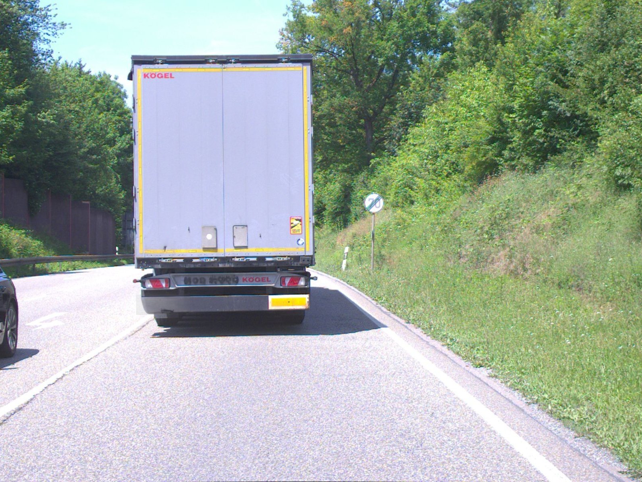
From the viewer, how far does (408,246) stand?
44.6 metres

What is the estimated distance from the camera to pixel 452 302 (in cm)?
2539

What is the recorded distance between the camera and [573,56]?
102ft

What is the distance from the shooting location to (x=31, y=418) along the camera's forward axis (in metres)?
10.8

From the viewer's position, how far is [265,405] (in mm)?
11498

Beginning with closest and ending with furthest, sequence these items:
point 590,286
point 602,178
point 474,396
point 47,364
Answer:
point 474,396 → point 47,364 → point 590,286 → point 602,178

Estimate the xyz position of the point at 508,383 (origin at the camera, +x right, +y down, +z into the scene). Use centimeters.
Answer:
(177, 133, 1299)

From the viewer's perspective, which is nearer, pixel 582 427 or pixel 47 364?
pixel 582 427

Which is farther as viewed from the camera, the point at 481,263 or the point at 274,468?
the point at 481,263

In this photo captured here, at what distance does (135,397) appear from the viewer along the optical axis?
12237mm

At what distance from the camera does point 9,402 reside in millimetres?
11986

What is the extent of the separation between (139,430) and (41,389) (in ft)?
9.84

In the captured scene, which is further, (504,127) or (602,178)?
(504,127)

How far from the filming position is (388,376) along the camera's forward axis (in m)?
14.0

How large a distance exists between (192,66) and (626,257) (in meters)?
7.23

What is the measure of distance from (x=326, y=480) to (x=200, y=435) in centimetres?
212

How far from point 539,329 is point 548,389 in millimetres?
7564

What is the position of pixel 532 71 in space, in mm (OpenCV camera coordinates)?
(5211, -4140, 33997)

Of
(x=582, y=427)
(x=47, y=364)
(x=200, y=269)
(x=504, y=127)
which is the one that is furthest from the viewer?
(x=504, y=127)

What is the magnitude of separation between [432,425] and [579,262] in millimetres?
14049

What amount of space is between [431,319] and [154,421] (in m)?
11.7

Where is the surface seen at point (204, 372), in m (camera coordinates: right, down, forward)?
(-1.21, 1.36, 14.26)

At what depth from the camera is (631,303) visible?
20.3m
